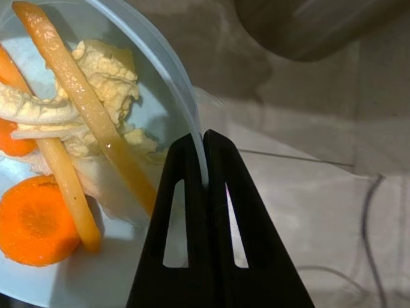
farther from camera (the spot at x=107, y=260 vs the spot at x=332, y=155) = The spot at x=332, y=155
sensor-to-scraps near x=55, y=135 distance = 0.132 meters
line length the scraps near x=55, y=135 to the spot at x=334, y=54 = 0.667 meters
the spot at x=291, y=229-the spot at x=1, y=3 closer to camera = The spot at x=1, y=3
